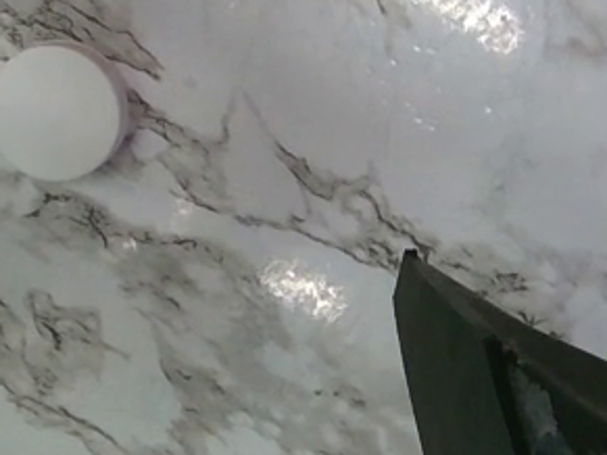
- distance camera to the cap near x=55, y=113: 0.223 meters
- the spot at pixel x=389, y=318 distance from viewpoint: 0.252 meters
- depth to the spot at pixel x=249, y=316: 0.251 meters
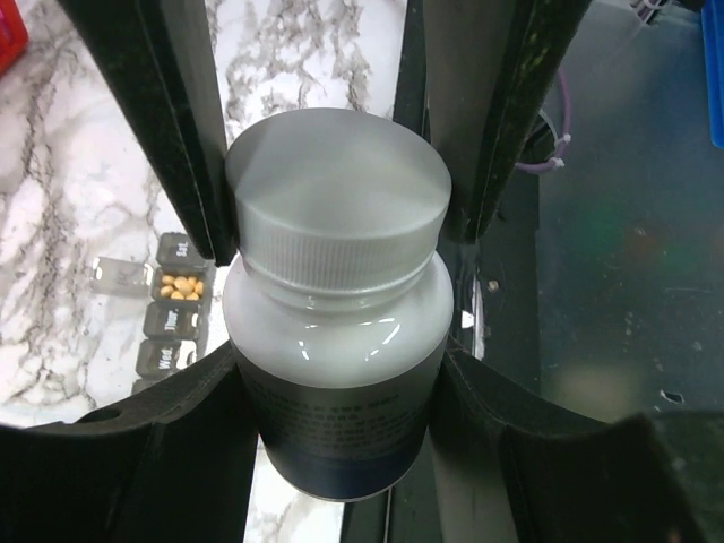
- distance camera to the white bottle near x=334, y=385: 0.084 meters
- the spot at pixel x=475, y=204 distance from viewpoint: 0.072 meters
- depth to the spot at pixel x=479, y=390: 0.088 meters
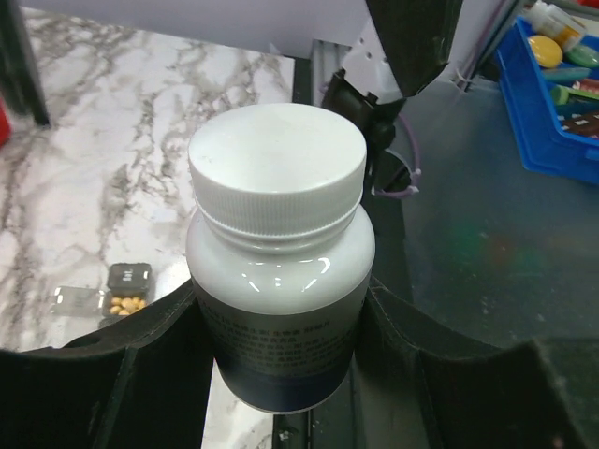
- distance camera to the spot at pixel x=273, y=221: 0.070 meters
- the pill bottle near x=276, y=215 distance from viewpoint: 0.069 meters
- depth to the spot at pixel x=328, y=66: 0.656 meters
